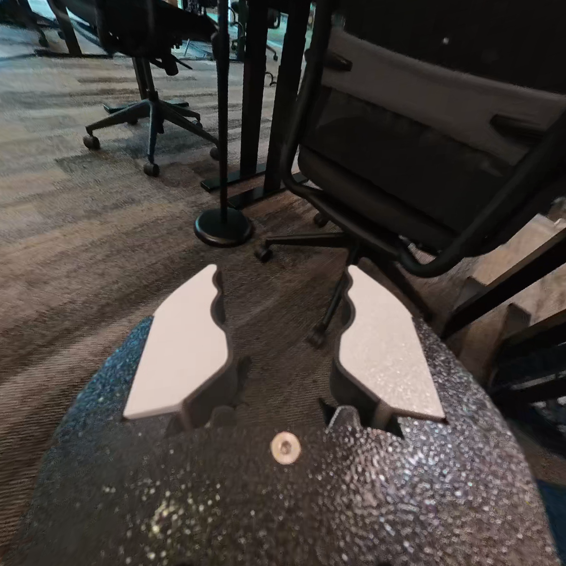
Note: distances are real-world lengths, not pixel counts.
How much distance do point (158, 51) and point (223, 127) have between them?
65.1 centimetres

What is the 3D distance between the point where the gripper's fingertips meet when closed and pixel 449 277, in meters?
1.18

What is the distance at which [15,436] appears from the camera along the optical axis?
48.9 centimetres

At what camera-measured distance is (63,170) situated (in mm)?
1052

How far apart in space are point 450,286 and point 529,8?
0.94 m

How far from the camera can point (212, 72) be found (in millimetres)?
2491

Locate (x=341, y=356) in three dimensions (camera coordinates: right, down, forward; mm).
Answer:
(18, 23, 74)

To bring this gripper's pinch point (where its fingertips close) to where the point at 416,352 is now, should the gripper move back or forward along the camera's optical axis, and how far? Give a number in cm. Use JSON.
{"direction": "back", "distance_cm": 6.8}

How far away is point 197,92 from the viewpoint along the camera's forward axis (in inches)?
79.51

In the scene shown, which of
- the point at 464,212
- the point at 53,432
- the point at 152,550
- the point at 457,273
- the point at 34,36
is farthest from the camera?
the point at 34,36

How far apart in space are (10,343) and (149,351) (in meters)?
0.83

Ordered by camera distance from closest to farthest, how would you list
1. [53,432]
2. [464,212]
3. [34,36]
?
[464,212] → [53,432] → [34,36]

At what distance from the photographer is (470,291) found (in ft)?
3.26

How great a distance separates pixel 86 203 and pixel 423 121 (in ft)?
3.80

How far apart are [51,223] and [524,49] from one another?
1263mm

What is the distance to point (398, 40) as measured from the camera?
369mm

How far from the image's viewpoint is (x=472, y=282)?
3.383ft

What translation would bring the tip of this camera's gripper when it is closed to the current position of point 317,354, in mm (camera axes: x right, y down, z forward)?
(106, 226, 575)

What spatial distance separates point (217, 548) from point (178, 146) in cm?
167.0

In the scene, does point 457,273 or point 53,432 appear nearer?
point 53,432

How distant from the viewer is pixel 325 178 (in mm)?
562

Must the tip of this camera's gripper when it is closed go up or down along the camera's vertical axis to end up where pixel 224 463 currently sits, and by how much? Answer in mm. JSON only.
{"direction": "down", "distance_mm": 45}

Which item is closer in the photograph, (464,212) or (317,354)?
(464,212)

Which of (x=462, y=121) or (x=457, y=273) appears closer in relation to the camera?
(x=462, y=121)

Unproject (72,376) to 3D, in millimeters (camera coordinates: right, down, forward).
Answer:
(-507, 226, 573)

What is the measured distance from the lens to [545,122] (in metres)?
0.31

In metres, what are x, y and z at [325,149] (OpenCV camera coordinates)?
(0.098, -0.306, 0.544)
